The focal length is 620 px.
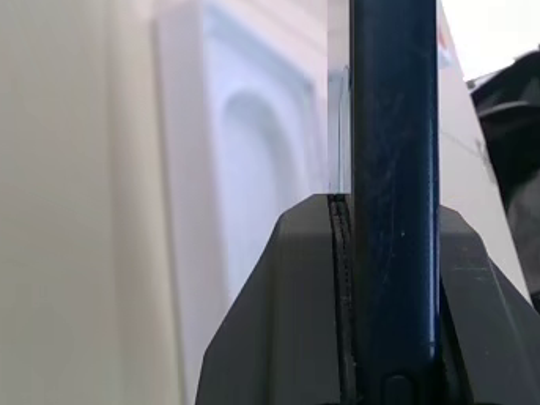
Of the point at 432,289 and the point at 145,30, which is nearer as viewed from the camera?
the point at 432,289

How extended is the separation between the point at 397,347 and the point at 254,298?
17 mm

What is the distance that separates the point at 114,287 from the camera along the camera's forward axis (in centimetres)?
17.4

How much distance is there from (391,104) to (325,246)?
0.070 ft

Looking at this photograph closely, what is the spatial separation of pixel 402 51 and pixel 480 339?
30 mm

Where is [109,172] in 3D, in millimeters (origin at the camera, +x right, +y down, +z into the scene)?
(-47, -9, 184)

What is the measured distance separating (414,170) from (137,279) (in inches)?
5.24

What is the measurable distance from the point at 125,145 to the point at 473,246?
0.138 meters

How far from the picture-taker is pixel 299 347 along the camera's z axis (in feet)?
0.210

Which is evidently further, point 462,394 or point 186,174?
point 186,174

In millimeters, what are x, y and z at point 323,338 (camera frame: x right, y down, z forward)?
(6, 14, 65)

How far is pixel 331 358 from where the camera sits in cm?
6.3

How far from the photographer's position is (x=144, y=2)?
22.0cm

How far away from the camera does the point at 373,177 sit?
62 mm

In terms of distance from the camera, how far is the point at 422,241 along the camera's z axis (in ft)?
0.202

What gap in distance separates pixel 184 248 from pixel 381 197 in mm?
144

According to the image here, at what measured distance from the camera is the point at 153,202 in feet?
0.642

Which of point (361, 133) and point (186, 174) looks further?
point (186, 174)

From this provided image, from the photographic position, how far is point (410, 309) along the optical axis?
6.2 centimetres

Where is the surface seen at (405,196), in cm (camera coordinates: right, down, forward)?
(1.4, -0.1, 6.1)

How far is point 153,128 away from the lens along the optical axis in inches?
8.08
